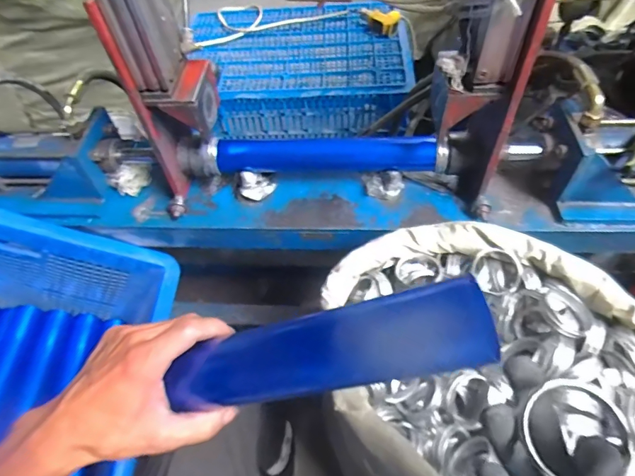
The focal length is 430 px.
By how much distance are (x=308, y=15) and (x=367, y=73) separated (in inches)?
14.94

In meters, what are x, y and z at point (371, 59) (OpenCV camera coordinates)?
(0.138, -0.463, 1.069)

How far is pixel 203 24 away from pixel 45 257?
2.911 ft

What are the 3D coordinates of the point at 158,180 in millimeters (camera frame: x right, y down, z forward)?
(-273, -100, 720)

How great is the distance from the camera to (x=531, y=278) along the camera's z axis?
0.54 m

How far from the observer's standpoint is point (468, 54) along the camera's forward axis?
45.7 centimetres

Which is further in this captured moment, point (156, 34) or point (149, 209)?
point (149, 209)

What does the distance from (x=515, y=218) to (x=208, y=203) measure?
1.524 feet

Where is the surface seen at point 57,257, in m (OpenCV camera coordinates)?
(-0.429, 0.030, 0.695)

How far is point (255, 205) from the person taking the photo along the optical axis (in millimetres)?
670

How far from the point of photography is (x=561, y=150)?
57.6 cm

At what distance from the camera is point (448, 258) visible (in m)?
0.57

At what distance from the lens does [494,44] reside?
1.435ft

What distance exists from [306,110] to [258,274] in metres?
0.44

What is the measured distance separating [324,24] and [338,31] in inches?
2.62

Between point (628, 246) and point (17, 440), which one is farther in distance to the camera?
point (628, 246)

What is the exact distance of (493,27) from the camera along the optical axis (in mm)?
422

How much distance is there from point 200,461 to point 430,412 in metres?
0.26

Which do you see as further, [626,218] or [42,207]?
[42,207]

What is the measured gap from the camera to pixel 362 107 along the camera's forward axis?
3.540 ft

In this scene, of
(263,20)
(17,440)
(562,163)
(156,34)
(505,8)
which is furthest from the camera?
(263,20)

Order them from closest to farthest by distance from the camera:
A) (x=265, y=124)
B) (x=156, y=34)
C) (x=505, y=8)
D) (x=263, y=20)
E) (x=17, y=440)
(x=17, y=440) < (x=505, y=8) < (x=156, y=34) < (x=265, y=124) < (x=263, y=20)

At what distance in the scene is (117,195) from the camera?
0.68 meters
